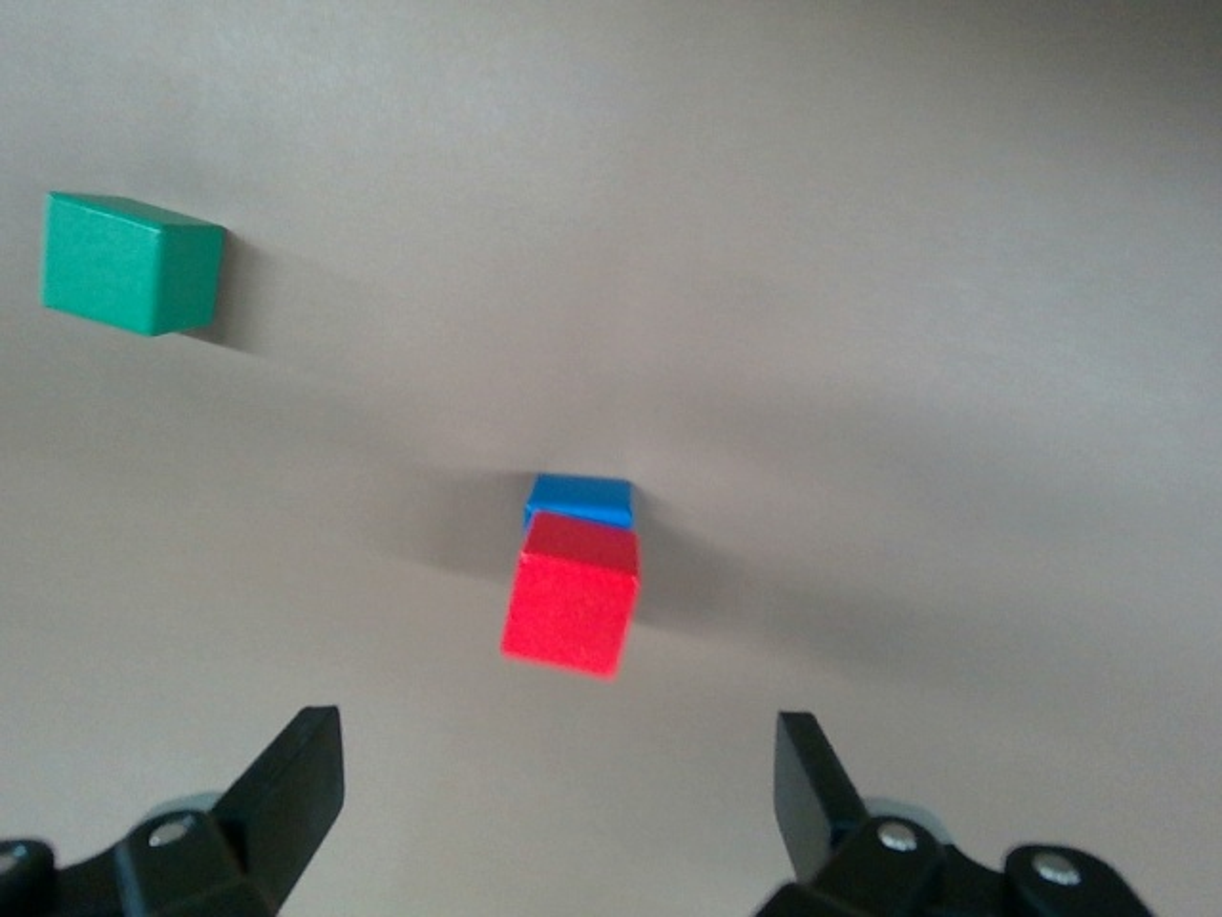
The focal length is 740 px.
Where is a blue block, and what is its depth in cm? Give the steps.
Pixel: (566, 495)
Opposite edges: (527, 501), (631, 501)
Size in pixels = 631 - 527 = 104 px
Physical size ≈ 5.0 cm
Distance = focal length × physical size / size in pixels = 740 × 5.0 / 104 = 35.6 cm
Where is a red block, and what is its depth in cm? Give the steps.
Pixel: (579, 568)
Opposite edges: (558, 665), (590, 521)
Size in pixels = √((590 - 558)² + (665 - 521)²) = 148 px
Physical size ≈ 6.4 cm
Distance = focal length × physical size / size in pixels = 740 × 6.4 / 148 = 32.0 cm
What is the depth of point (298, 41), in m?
0.331
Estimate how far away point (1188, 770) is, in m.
0.437
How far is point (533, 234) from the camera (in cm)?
35.5
